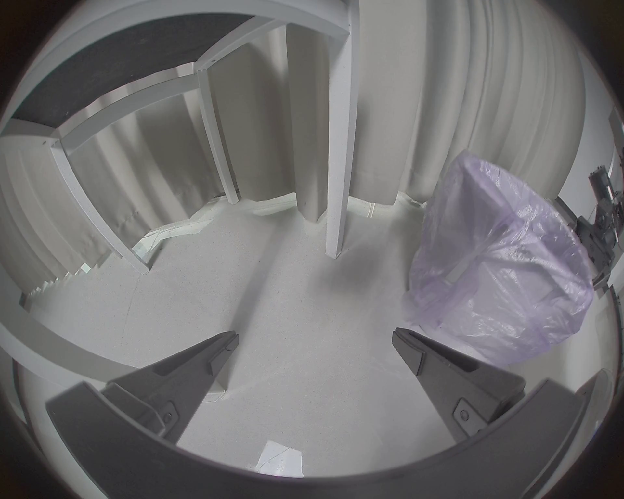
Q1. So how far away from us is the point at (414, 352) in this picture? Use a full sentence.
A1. Along the camera's viewing axis, the point at (414, 352) is 6.3 cm out.

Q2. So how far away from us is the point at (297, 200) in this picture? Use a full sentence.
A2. Along the camera's viewing axis, the point at (297, 200) is 39.6 cm out.

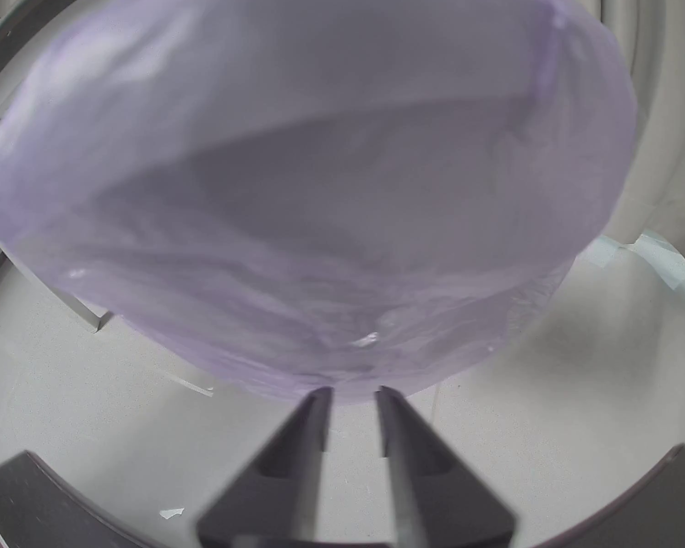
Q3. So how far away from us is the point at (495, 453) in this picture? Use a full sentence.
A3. Along the camera's viewing axis, the point at (495, 453) is 15.2 cm out.

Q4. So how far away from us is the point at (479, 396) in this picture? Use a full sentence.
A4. Along the camera's viewing axis, the point at (479, 396) is 18.7 cm out.

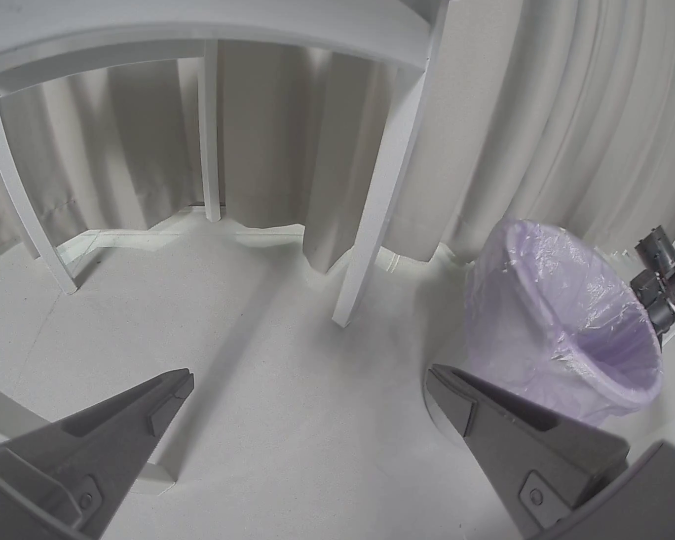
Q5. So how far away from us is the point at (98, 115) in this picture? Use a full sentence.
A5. Along the camera's viewing axis, the point at (98, 115) is 25.8 cm out.

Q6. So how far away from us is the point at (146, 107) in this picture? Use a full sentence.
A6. Along the camera's viewing axis, the point at (146, 107) is 31.0 cm out.

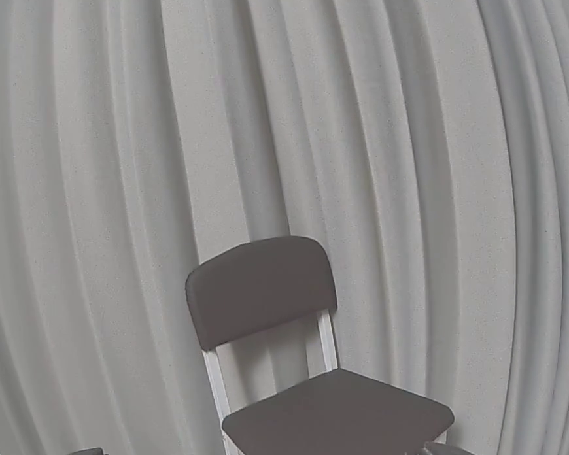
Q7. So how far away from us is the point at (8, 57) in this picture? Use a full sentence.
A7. Along the camera's viewing axis, the point at (8, 57) is 83.0 cm out.

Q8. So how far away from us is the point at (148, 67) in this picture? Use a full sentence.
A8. Along the camera's viewing axis, the point at (148, 67) is 79.8 cm out.

